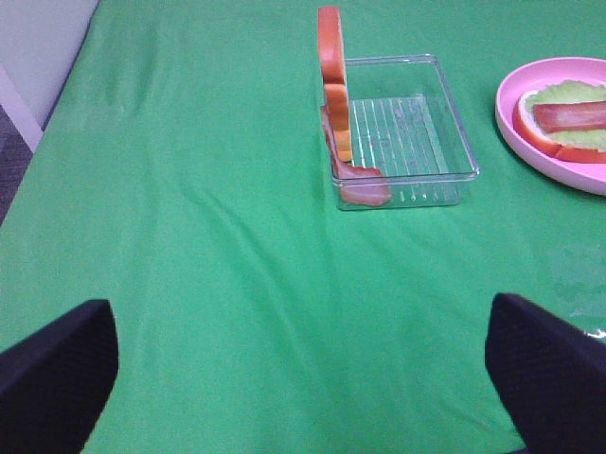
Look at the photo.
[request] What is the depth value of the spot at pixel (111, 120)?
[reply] Roughly 556 mm from the viewpoint.
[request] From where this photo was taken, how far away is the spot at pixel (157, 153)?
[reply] I'd say 518 mm.
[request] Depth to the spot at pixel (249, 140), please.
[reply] 528 mm, roughly.
